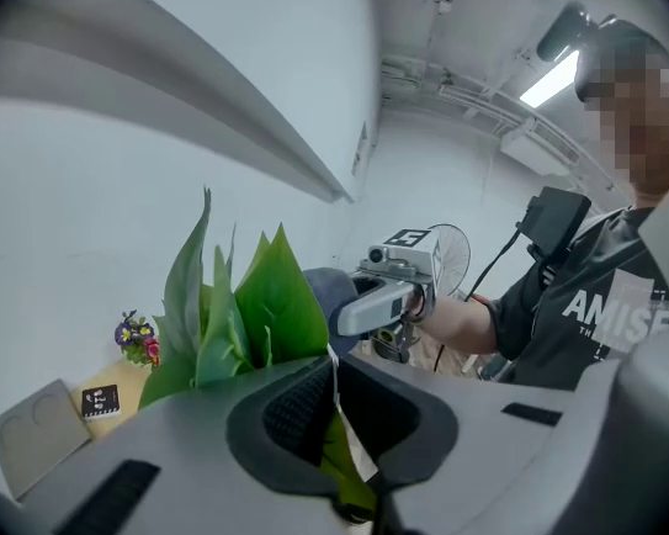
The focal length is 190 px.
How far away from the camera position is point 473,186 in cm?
218.3

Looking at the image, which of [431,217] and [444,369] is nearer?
[444,369]

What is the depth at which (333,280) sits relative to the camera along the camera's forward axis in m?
0.168

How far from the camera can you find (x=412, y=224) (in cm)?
247.2

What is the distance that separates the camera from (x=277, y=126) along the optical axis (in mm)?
564

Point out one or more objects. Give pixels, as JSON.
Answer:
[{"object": "leaves", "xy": [233, 311]}]

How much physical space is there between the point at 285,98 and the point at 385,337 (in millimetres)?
686

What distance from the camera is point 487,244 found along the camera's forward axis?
2.201 metres

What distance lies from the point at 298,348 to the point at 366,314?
75 mm

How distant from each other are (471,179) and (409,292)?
302.0cm

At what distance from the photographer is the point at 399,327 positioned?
0.230 metres

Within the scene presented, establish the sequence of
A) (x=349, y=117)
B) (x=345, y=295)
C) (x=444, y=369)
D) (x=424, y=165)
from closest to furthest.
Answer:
(x=345, y=295)
(x=349, y=117)
(x=444, y=369)
(x=424, y=165)

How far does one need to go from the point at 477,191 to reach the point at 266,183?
9.234 ft

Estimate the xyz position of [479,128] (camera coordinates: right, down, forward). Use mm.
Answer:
(2236, -2130, 2030)

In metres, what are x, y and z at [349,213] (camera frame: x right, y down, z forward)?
(0.215, -0.779, 2.635)

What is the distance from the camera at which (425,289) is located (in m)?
0.213

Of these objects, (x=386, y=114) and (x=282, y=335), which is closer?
(x=282, y=335)

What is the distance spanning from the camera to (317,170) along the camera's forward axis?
46.41 inches
